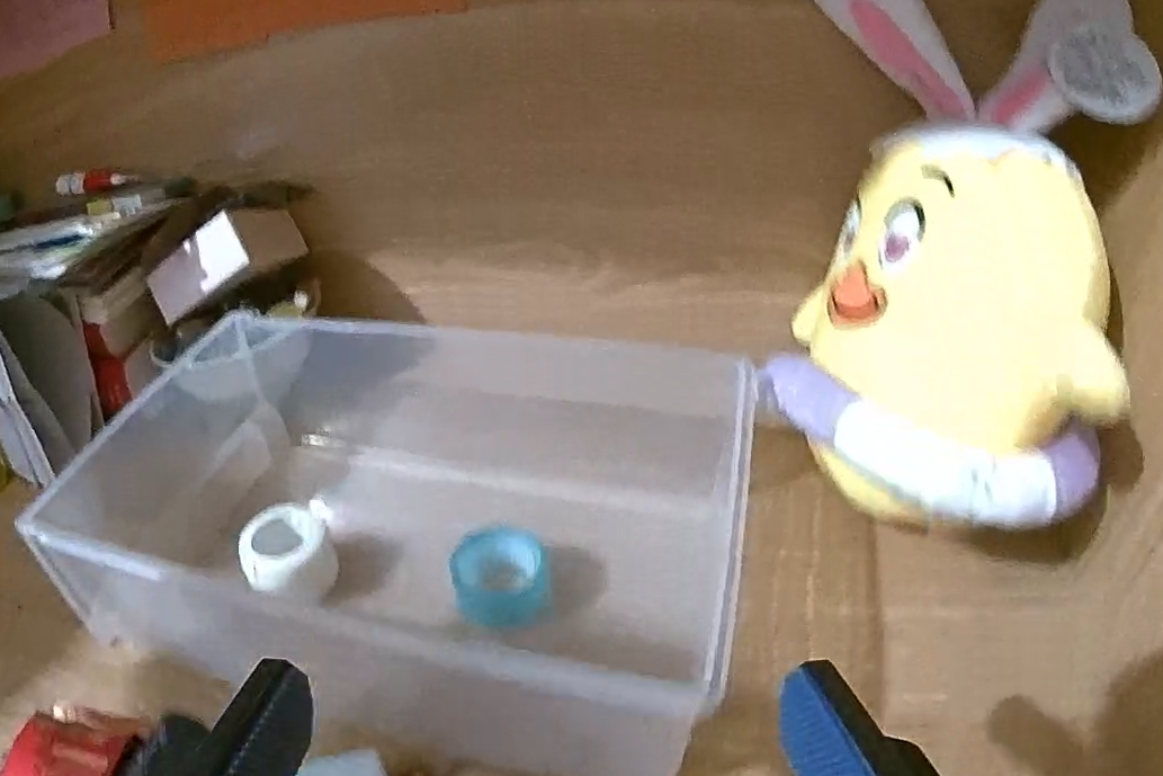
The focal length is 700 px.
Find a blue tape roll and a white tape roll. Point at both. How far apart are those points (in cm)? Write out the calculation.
Blue tape roll: pixel (500, 563), depth ~ 27.5 cm
White tape roll: pixel (287, 559), depth ~ 26.3 cm
Difference in the image plane ~ 8.5 cm
Depth difference = 27.5 - 26.3 = 1.2 cm
Straight-line distance = sqrt(difference in the image plane**2 + depth difference**2) = sqrt(8.5**2 + 1.2**2) = 8.6 cm
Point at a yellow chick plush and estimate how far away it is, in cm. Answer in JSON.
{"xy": [950, 391], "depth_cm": 21.7}
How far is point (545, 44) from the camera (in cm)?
30.3
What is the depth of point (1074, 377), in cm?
16.4
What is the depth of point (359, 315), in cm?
42.8
